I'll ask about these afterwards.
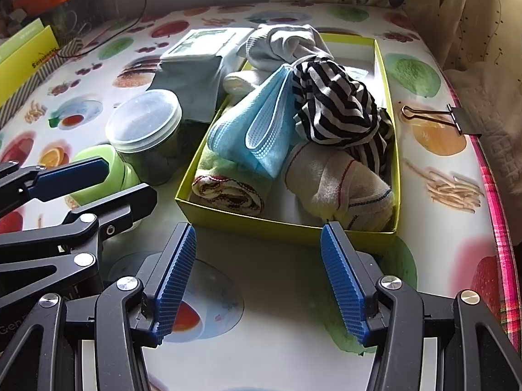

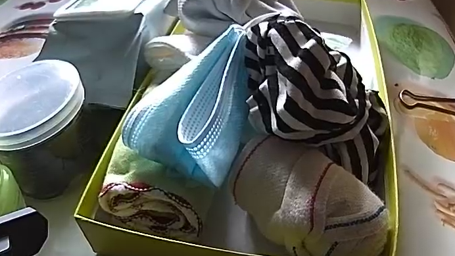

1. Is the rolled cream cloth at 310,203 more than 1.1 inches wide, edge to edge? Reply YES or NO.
YES
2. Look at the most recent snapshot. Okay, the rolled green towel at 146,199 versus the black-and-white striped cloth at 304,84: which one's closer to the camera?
black-and-white striped cloth
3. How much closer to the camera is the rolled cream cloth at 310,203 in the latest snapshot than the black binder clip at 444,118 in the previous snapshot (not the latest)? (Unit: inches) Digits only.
3.8
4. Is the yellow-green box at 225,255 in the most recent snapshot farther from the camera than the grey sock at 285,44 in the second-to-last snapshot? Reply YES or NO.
NO
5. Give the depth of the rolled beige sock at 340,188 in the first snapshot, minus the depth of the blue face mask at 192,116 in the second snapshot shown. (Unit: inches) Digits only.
-1.0
